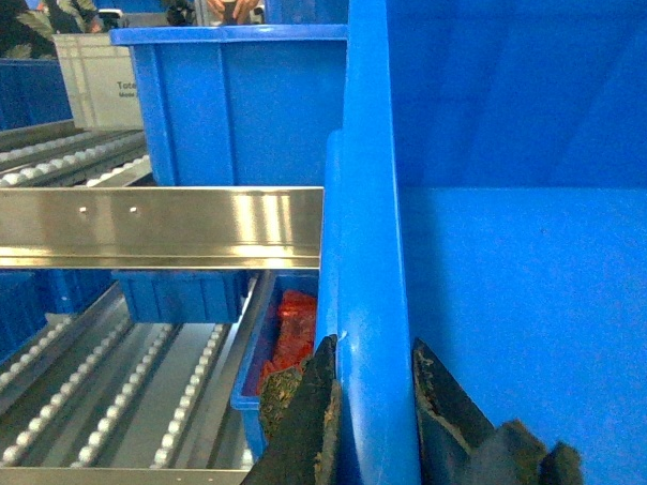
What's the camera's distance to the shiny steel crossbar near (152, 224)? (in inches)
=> 18.7in.
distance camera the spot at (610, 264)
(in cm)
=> About 27.1cm.
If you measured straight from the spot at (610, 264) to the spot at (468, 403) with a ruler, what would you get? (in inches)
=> They're about 10.0in apart.
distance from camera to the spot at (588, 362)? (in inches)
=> 9.3in from the camera.
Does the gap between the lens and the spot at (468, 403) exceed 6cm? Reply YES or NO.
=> YES.
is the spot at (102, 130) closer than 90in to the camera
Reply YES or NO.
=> YES.
